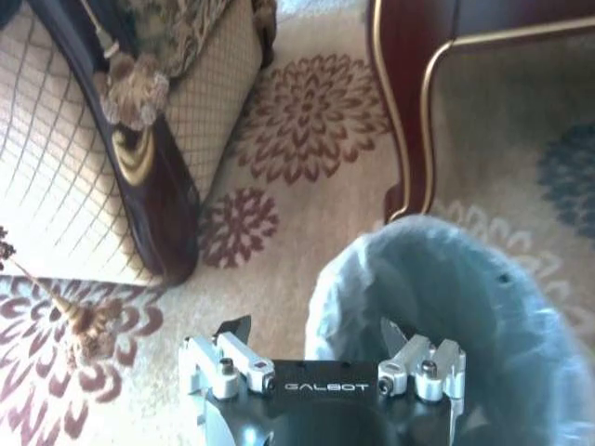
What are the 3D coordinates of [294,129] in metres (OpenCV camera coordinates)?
(-0.026, -0.229, 0.949)

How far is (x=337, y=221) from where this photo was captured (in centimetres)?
71.2

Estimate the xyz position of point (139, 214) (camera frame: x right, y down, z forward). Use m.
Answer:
(-0.300, -0.017, 0.553)

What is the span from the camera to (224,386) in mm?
125

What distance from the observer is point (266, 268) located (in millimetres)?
680

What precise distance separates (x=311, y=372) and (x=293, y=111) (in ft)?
3.07

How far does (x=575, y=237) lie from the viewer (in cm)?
56.9

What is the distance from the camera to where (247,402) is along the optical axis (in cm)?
12.2

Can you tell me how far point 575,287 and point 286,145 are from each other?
0.70m

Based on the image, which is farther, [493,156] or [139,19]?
[493,156]

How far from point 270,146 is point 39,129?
560 millimetres

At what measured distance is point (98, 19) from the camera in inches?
16.63

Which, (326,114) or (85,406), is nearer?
(85,406)

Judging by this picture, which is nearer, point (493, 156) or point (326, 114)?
point (493, 156)

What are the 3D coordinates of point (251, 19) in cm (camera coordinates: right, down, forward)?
(-16.9, -51.3, 99.3)

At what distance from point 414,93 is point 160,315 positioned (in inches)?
24.14

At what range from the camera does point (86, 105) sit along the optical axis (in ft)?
1.48

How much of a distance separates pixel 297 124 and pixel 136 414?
710 mm

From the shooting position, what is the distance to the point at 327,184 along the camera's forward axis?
0.79m

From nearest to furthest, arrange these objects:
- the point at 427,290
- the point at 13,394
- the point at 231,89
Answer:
the point at 427,290
the point at 13,394
the point at 231,89

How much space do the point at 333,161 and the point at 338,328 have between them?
57.1 centimetres

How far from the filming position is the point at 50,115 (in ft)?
1.50

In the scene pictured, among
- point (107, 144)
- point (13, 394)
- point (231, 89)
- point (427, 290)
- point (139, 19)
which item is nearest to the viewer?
point (427, 290)
